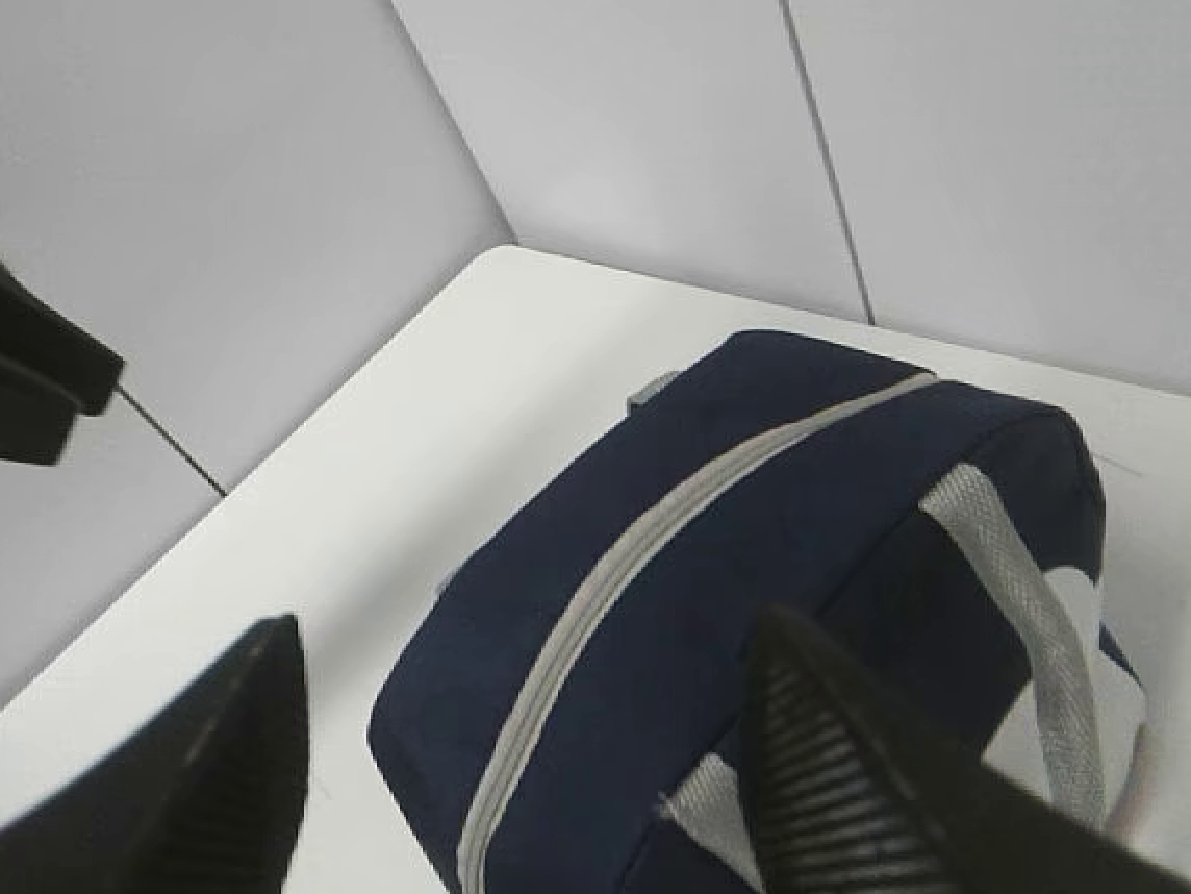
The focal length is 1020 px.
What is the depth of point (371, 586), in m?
0.72
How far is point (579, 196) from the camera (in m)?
0.84
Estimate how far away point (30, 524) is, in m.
0.80
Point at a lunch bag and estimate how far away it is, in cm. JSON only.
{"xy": [773, 561], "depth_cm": 28.9}
